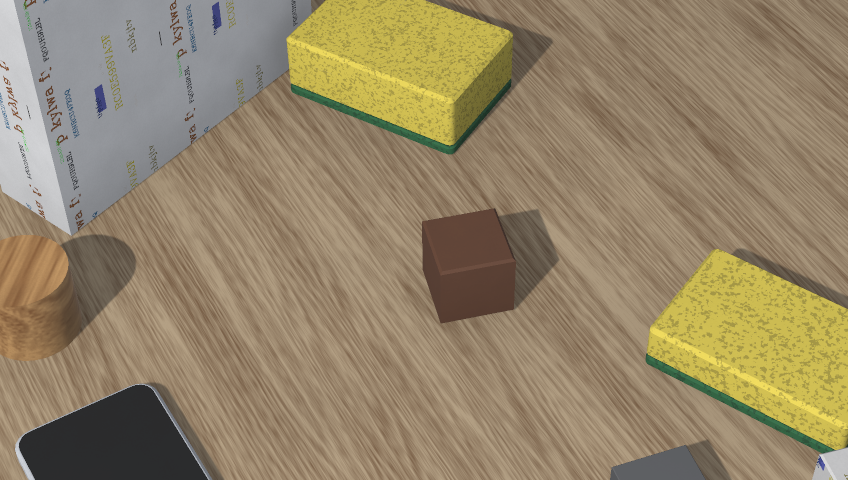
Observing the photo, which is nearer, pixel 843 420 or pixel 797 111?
pixel 843 420

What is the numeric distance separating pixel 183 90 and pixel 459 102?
15.1cm

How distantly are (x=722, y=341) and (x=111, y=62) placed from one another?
336 mm

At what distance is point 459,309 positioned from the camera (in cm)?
79.5

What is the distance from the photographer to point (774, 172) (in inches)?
34.45

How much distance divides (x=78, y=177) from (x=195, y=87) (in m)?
0.088

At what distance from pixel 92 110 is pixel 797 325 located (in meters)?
0.369

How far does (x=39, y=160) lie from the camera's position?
816 mm

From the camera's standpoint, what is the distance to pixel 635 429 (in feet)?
2.472

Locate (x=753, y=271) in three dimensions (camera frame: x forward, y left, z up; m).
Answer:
(0.788, -0.164, -0.016)

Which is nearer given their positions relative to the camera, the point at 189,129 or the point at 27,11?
the point at 27,11

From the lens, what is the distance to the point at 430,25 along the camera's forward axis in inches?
35.56

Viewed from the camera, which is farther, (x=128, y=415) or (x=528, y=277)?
(x=528, y=277)

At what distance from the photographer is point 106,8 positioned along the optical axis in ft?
2.582

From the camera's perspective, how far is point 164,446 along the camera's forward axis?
73.9cm

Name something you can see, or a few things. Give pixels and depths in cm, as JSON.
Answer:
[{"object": "sponge", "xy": [402, 67], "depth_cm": 87.8}]

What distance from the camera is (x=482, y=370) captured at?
780mm

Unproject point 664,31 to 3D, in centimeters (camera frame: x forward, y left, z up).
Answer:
(96.2, -14.6, 12.6)
